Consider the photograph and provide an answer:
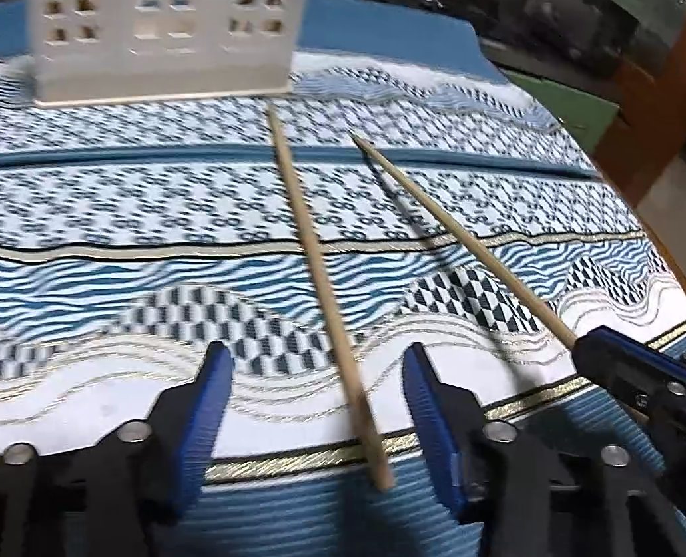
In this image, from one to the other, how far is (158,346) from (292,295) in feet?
0.199

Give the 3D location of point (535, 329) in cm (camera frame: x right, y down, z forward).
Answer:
(10.4, 2.9, 20.4)

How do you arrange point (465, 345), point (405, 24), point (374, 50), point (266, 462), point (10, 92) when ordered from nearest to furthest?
point (266, 462) → point (465, 345) → point (10, 92) → point (374, 50) → point (405, 24)

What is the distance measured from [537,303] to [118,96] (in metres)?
0.279

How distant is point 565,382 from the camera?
18.7 centimetres

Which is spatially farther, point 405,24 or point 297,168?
point 405,24

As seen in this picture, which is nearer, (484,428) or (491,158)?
(484,428)

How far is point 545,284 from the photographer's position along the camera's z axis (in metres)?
0.226

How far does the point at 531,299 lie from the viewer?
0.574ft

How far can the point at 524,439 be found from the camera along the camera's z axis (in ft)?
0.248

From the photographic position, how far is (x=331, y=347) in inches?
6.61

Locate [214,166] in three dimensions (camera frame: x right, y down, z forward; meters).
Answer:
(-0.072, -0.063, 0.217)

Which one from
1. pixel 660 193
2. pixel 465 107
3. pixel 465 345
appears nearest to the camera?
pixel 465 345

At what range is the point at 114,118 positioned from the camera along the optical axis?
0.713 ft

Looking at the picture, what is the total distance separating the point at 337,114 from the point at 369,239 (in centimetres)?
11.6

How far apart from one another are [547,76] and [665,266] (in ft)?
2.298

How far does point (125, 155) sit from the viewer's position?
0.200 meters

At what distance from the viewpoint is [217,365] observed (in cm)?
10.6

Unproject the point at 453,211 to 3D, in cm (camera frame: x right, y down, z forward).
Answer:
(6.9, -4.1, 24.7)

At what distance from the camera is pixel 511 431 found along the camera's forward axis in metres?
0.078

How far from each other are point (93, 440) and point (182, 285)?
76mm

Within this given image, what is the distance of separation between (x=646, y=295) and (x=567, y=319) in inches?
4.43

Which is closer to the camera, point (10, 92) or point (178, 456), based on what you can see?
point (178, 456)
